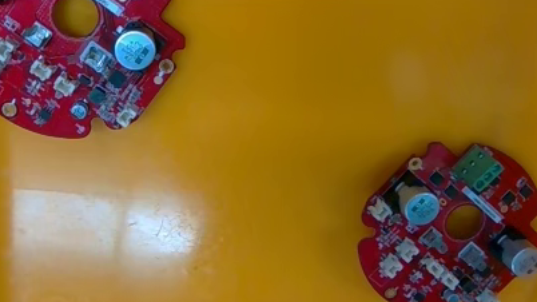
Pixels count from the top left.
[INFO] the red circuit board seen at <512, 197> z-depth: 248 mm
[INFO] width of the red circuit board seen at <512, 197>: 90 mm
